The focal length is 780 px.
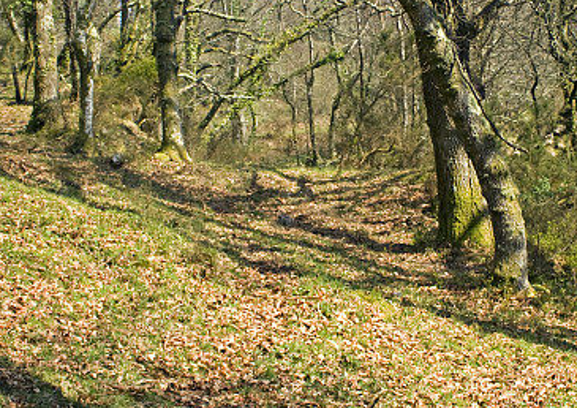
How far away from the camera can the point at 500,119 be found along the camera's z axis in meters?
14.4

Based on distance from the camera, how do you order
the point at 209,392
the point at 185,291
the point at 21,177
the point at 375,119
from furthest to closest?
1. the point at 375,119
2. the point at 21,177
3. the point at 185,291
4. the point at 209,392

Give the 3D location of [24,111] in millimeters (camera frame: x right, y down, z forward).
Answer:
(-6509, -2368, 20443)

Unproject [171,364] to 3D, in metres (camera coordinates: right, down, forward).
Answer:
(-1.01, 1.41, 7.43)

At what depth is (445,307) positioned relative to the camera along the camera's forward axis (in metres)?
9.73

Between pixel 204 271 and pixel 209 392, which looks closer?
pixel 209 392

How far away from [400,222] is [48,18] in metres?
7.73

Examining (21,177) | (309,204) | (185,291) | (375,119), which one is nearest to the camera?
(185,291)

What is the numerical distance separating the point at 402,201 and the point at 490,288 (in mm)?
4845

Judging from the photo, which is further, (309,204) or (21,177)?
(309,204)

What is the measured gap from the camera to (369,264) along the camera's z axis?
1106cm

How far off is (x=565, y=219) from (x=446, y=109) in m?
3.07

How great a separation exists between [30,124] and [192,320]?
8677 mm

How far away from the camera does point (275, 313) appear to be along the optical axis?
8814 millimetres

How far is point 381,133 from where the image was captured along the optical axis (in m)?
19.7

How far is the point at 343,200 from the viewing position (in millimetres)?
15348

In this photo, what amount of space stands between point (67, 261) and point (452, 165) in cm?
539

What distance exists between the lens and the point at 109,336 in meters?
7.72

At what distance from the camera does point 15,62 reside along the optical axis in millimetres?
23980

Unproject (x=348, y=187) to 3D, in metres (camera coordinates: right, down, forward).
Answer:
(1.29, -0.36, 16.64)

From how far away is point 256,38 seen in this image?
19549mm

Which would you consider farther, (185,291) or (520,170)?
(520,170)

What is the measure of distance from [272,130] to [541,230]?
819 inches
